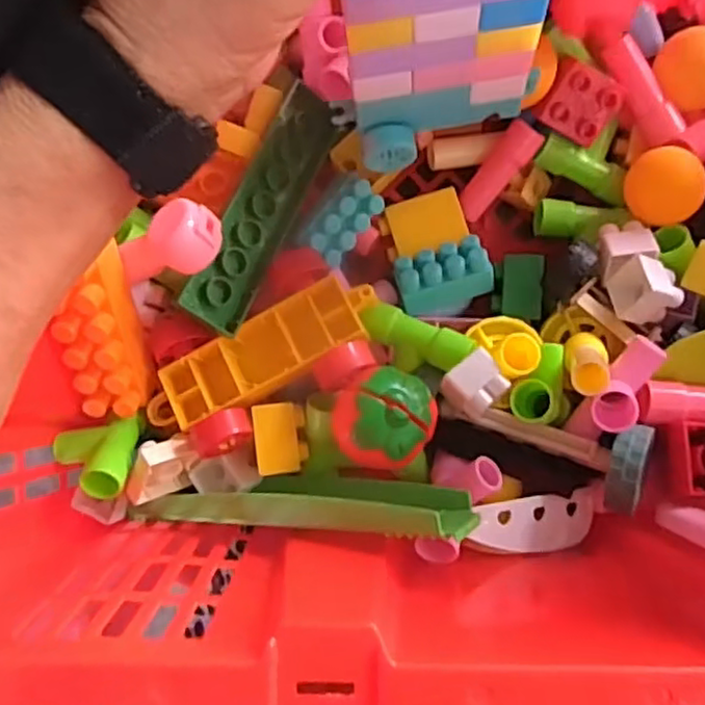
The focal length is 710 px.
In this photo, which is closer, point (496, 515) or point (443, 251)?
point (496, 515)

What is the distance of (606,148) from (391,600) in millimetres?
252

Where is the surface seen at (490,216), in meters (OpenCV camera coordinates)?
(0.074, -0.073, 0.380)

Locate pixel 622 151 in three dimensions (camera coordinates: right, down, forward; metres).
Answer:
(0.140, -0.105, 0.368)

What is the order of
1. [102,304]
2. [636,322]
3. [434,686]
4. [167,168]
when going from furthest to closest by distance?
[636,322], [102,304], [434,686], [167,168]

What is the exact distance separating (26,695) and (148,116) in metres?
0.176

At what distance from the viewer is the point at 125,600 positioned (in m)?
0.265

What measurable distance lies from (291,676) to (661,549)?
17.1cm

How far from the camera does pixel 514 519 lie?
1.024 feet

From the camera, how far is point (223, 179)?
347 millimetres

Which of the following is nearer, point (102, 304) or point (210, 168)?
point (102, 304)

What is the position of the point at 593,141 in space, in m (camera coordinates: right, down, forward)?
(0.124, -0.108, 0.364)

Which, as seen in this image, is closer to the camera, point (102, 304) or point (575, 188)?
point (102, 304)

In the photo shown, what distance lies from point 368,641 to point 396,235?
0.207 m

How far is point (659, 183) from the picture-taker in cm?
34.1

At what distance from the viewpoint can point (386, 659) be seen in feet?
0.735

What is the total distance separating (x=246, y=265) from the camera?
331 millimetres

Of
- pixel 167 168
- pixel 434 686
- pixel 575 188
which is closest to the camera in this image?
pixel 167 168

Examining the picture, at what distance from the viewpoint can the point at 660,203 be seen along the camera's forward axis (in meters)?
0.343

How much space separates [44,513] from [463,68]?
27.0 cm

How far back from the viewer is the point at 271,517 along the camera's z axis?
1.010 ft

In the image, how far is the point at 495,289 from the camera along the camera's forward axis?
14.02 inches

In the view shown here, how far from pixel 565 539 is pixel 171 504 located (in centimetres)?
18.4
